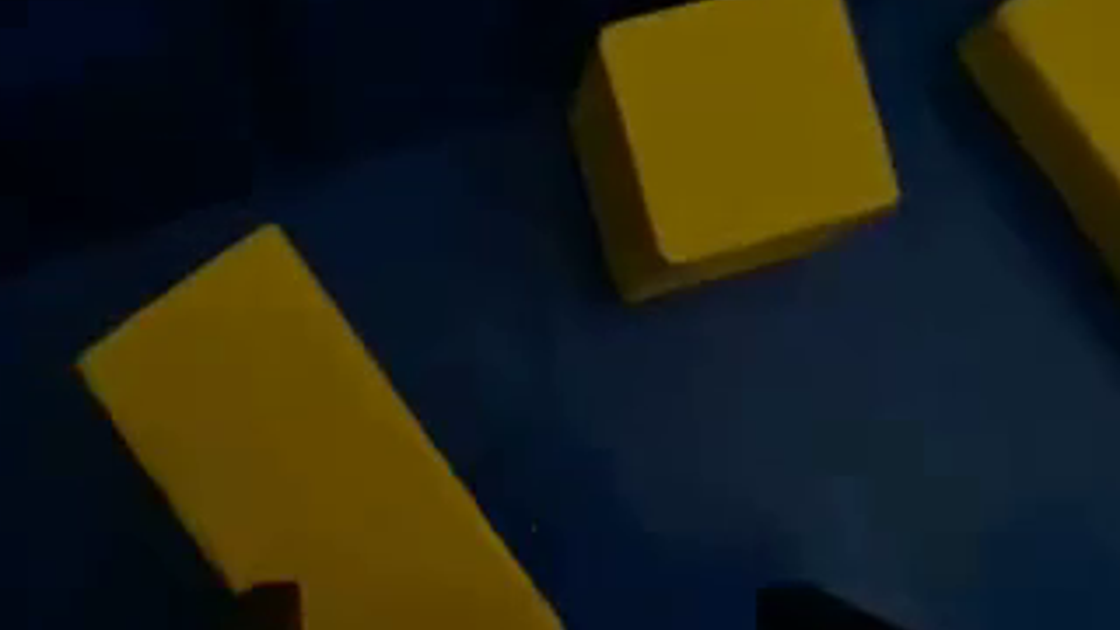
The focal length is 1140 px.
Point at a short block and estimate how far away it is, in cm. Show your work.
Pixel: (733, 127)
Opposite edges: (582, 174), (869, 95)
Span in pixels = √((869 − 582)² + (174 − 95)²) = 298 px
Physical span ≈ 3.4 cm
Distance from the camera = focal length × physical span / span in pixels = 1140 × 3.4 / 298 = 13.0 cm
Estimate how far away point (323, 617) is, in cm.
11.5
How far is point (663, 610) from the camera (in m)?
0.14
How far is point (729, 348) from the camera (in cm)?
14.5
